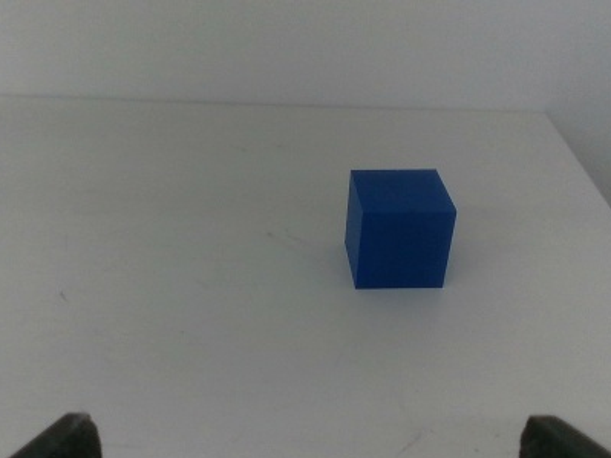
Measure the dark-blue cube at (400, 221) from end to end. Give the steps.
True size ≈ 6.8 cm
Edges: (400, 170), (400, 287)
Size in pixels = 287 - 170 = 117 px
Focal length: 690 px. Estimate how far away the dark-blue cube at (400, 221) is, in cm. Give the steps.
Depth = focal length × true size / size in pixels = 690 × 6.8 / 117 = 40.1 cm
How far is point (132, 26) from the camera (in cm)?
59.5
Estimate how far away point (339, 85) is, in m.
0.611
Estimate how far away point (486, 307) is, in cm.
38.7
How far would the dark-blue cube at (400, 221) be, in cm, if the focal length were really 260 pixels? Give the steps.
Depth = focal length × true size / size in pixels = 260 × 6.8 / 117 = 15.1 cm
